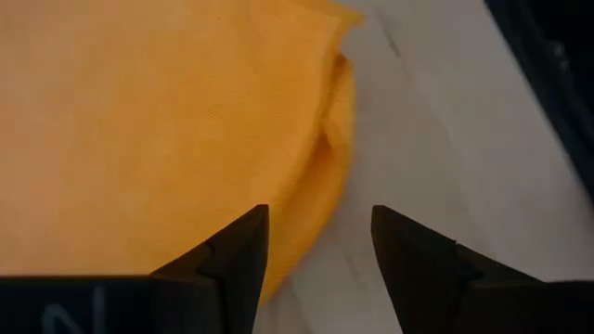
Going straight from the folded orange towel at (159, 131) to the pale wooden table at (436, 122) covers 14.2 cm.
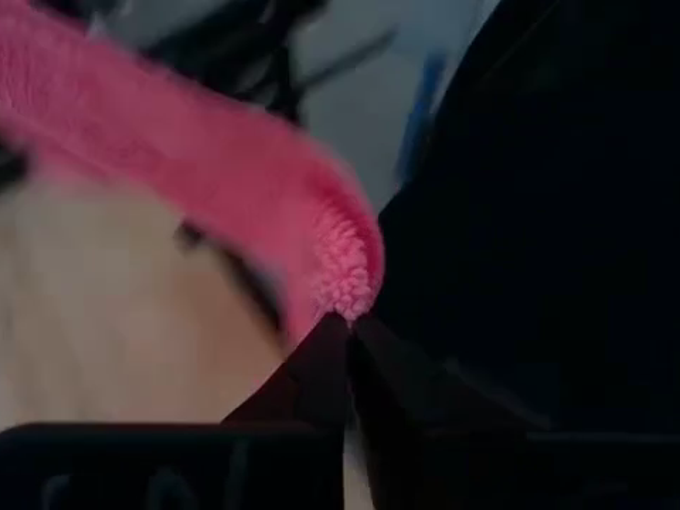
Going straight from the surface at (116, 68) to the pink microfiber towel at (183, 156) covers 3.5 cm.
